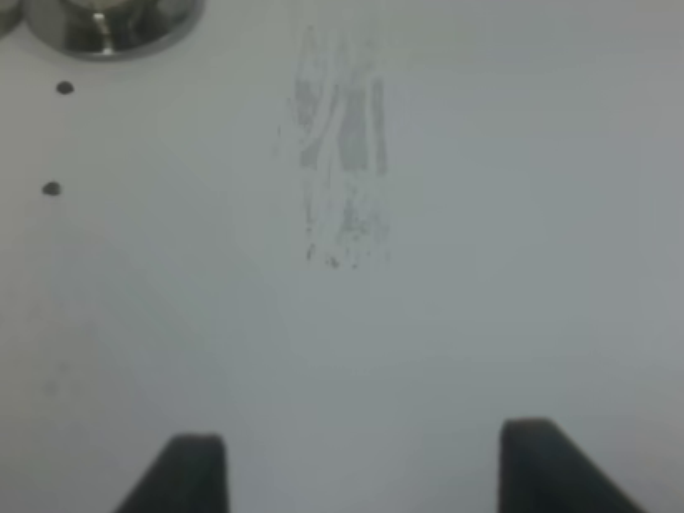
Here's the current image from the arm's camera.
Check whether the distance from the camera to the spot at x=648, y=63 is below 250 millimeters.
No.
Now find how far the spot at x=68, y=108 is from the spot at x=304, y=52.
127 millimeters.
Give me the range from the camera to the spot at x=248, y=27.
544 millimeters.
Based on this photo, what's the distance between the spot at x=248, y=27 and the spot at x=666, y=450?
307 millimeters.
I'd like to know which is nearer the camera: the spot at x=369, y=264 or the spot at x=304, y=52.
The spot at x=369, y=264.
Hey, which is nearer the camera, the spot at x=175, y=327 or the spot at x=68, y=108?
The spot at x=175, y=327.
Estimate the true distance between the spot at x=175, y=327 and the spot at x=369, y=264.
89 millimeters.
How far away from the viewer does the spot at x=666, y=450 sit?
388 millimeters.
